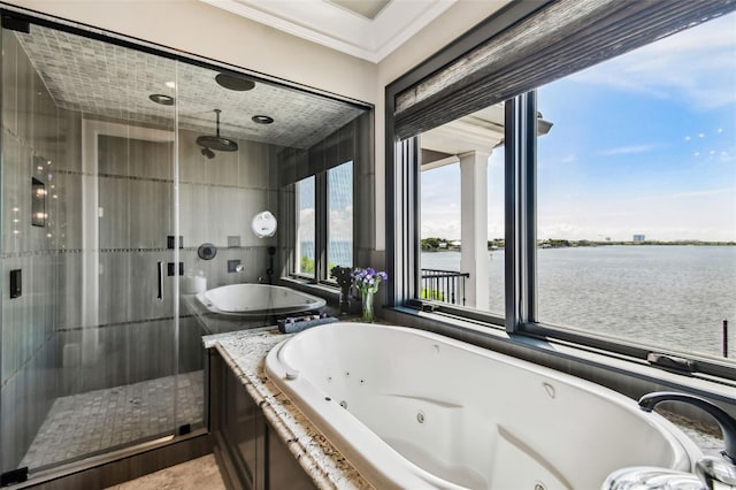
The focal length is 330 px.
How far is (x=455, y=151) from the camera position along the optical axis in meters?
3.81

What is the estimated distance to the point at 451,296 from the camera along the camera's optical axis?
3938 millimetres

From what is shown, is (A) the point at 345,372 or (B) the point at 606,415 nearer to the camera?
(B) the point at 606,415

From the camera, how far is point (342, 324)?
2287 millimetres

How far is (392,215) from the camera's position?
8.68ft

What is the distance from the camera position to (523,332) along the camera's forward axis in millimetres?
1781

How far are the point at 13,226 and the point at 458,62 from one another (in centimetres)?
252

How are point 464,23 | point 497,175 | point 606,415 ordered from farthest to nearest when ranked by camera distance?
point 497,175 → point 464,23 → point 606,415

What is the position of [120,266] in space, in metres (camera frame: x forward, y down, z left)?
(2.06, 0.13, 1.53)

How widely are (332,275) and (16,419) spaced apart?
1.97 meters

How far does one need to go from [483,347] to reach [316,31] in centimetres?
238

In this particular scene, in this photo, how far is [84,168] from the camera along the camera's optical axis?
1949 millimetres

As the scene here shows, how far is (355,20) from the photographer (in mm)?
2402

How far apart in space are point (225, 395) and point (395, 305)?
133 cm

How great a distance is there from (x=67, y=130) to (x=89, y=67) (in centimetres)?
38

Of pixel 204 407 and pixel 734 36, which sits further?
pixel 204 407

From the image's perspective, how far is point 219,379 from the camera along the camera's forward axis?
200cm

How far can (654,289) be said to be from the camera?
4.84ft

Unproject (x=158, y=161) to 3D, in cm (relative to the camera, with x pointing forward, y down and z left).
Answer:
(212, -53, 133)

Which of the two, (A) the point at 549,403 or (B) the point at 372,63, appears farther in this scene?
(B) the point at 372,63

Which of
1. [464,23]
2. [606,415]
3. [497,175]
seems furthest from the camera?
[497,175]

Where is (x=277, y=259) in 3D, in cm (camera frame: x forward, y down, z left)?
(253, 11, 68)

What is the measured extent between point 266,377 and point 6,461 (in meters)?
1.33
